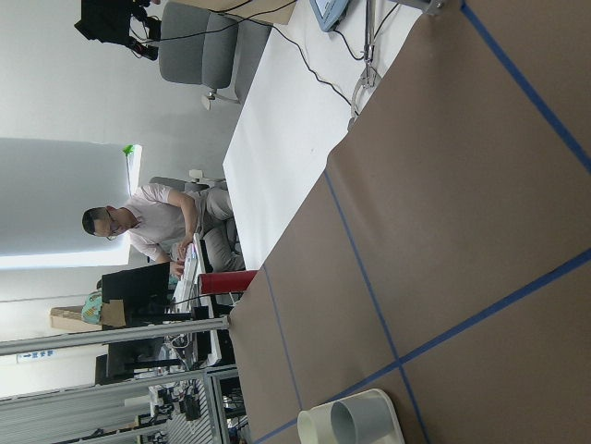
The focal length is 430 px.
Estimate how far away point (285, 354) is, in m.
1.060
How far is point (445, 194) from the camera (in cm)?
58.7
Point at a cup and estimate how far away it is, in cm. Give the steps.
Position in the image: (362, 416)
Opposite edges: (333, 428), (389, 411)
Apparent size = √((389 - 333)² + (428 - 411)²) = 59 px
Real size ≈ 9.7 cm
Depth = focal length · real size / apparent size = 430 · 9.7 / 59 = 70.7 cm
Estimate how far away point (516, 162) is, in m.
0.491
